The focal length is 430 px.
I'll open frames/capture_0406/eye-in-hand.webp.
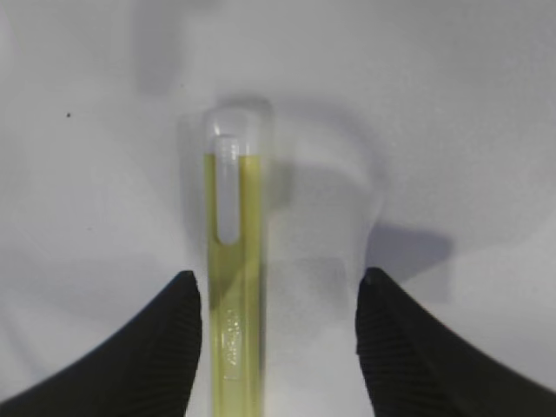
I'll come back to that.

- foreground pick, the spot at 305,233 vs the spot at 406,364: The spot at 406,364
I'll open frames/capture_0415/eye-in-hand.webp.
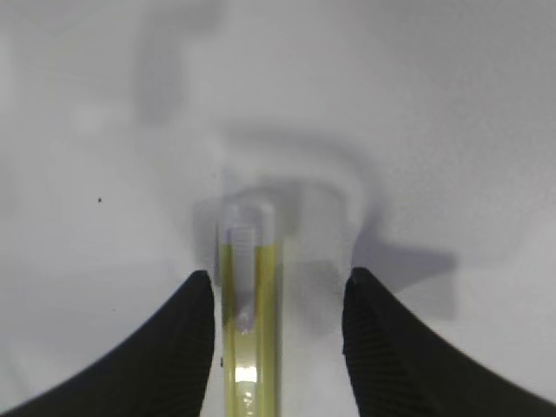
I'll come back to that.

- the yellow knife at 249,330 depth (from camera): 128 millimeters
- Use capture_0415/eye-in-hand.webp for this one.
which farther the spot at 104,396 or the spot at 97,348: The spot at 97,348
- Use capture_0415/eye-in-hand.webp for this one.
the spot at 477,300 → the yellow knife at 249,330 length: 66 millimeters
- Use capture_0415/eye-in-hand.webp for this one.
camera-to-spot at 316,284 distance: 128 millimeters
